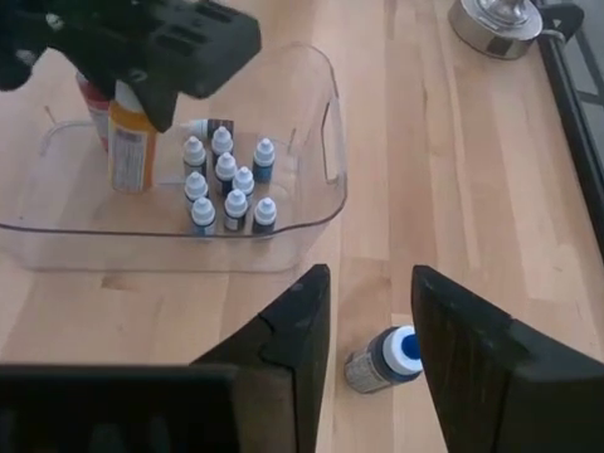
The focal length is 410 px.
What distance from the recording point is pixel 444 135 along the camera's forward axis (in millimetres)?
455

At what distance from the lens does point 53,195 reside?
348 mm

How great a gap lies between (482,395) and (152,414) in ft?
0.172

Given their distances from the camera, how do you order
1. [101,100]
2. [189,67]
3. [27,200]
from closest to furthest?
[189,67], [101,100], [27,200]

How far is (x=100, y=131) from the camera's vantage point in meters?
0.348

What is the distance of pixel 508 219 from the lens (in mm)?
413

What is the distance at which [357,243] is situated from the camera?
371 millimetres

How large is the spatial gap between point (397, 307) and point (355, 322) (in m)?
0.040

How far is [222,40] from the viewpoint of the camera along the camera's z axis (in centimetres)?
19.4

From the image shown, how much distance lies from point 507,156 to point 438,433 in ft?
1.034

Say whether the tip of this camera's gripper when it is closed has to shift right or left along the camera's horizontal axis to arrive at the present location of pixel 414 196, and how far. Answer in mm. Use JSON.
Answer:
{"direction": "right", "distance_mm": 95}

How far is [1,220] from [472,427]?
37.2 cm

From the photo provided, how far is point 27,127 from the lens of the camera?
0.375 m

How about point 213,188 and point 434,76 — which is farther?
point 434,76

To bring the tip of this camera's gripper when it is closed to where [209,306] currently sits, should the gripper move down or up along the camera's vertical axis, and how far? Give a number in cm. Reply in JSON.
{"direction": "down", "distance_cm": 4.3}

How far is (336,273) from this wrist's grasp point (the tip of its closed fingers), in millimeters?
246

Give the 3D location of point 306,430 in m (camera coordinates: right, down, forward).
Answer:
(0.001, 0.040, 0.079)

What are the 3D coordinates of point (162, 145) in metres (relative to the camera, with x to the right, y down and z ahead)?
(-0.127, -0.075, 0.387)

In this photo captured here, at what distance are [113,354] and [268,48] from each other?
358mm

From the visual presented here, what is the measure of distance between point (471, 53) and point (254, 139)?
34.0 cm

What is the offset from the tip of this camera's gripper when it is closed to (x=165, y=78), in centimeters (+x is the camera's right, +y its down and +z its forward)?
(-8.5, -9.1, 9.6)

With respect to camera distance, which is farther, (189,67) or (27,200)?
(27,200)

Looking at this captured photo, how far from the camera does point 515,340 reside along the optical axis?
0.065 meters

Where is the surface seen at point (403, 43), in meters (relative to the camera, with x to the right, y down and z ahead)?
(0.132, -0.238, 0.521)

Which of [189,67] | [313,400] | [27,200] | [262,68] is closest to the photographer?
[313,400]

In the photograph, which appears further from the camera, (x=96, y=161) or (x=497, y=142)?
(x=497, y=142)

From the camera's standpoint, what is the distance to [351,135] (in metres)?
0.434
